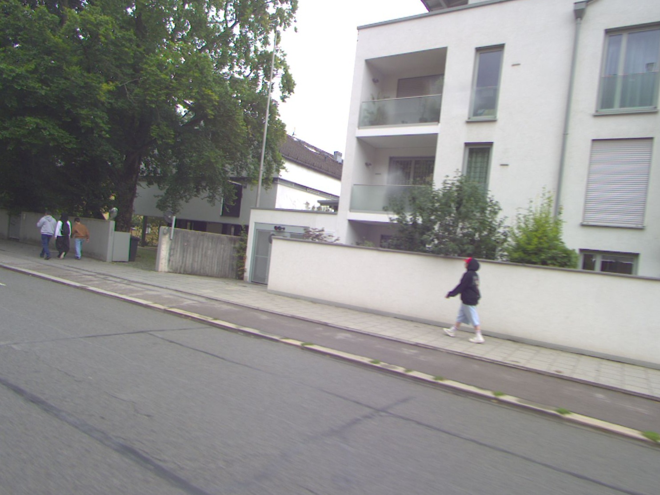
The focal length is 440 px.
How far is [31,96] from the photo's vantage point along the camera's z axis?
15.7m

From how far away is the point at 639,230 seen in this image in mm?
10789

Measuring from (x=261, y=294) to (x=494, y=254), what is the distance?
6462mm

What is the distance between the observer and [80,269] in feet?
48.0

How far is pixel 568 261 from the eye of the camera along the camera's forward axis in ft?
29.2

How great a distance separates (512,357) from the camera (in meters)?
7.48

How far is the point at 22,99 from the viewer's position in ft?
54.6

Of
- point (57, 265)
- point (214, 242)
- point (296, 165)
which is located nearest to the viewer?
point (57, 265)

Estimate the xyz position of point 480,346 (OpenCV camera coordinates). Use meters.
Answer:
(2.91, 1.84, 8.26)

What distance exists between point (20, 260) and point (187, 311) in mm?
9838

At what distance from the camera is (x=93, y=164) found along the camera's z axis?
790 inches

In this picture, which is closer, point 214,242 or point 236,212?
point 214,242

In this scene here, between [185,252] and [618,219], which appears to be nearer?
[618,219]

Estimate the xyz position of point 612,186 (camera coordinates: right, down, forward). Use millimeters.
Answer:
(7498, -1551, 11238)

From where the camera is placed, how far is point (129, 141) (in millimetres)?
21331

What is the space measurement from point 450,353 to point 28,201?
2721cm

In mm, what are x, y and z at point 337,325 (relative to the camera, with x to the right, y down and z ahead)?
(173, 1555, 9108)

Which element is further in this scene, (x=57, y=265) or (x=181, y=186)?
(x=181, y=186)

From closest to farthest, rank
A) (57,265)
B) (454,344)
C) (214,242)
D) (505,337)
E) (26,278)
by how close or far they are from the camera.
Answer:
(454,344)
(505,337)
(26,278)
(57,265)
(214,242)

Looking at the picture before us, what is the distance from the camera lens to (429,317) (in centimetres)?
1021

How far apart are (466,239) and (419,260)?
1.64 metres

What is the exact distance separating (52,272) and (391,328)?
1049 cm

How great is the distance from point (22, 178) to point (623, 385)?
92.5 feet
